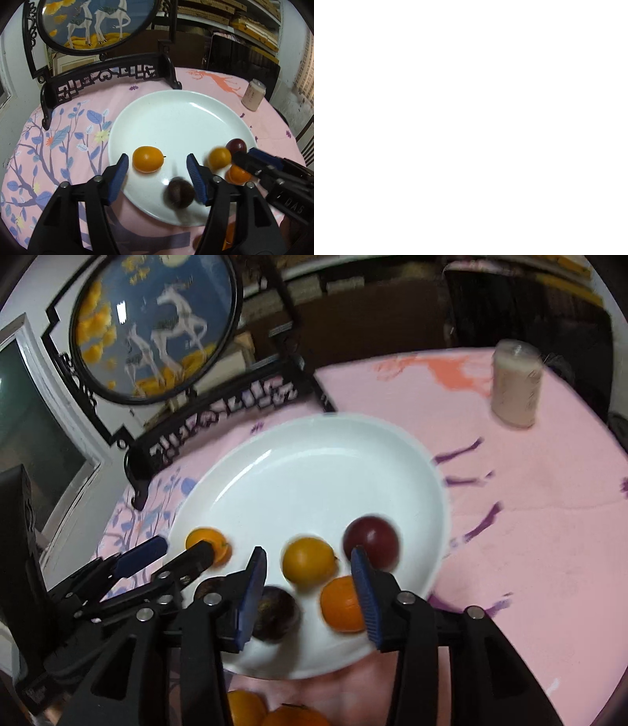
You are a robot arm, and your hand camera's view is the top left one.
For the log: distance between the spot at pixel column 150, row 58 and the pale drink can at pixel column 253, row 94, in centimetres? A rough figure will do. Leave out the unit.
32

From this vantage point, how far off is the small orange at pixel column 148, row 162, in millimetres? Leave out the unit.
139

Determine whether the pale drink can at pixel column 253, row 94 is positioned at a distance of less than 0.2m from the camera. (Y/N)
N

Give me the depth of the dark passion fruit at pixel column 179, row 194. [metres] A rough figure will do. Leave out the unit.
0.12

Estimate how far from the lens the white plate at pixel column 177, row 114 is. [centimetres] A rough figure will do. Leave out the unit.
25

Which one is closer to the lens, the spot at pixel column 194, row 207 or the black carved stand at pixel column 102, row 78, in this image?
spot at pixel column 194, row 207

